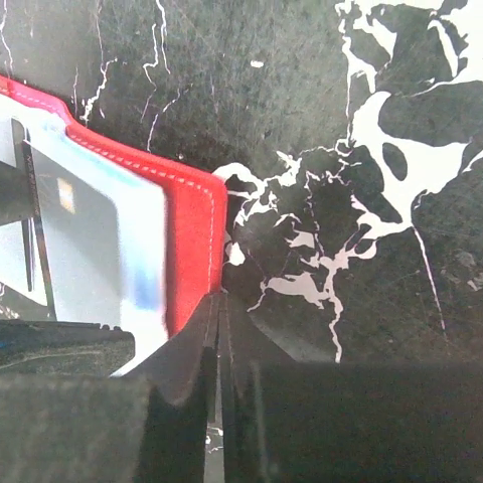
(1) Are my fingertips within 0.078 meters of the small red stitched folding wallet seen at [196, 191]? Return a boolean.
Solution: True
